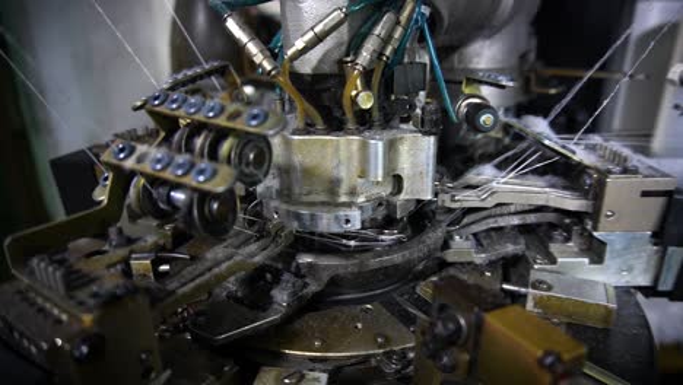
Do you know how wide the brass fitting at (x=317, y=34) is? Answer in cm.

around 1.2 centimetres

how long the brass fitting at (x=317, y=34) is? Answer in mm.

around 55 millimetres

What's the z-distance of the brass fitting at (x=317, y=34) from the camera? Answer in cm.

around 50.8 centimetres

